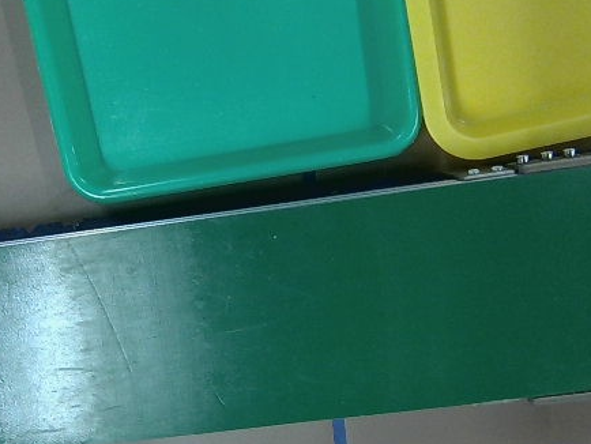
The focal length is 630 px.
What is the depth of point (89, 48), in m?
0.446
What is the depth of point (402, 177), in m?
0.463
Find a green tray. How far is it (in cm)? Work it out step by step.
Pixel: (196, 72)
Edges: (44, 83), (406, 28)
Size in pixels = √((406 − 44)² + (83 − 28)²) = 366 px
Physical size ≈ 24.7 cm
Depth = focal length × physical size ÷ size in pixels = 630 × 24.7 ÷ 366 = 42.5 cm
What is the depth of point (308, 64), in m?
0.444
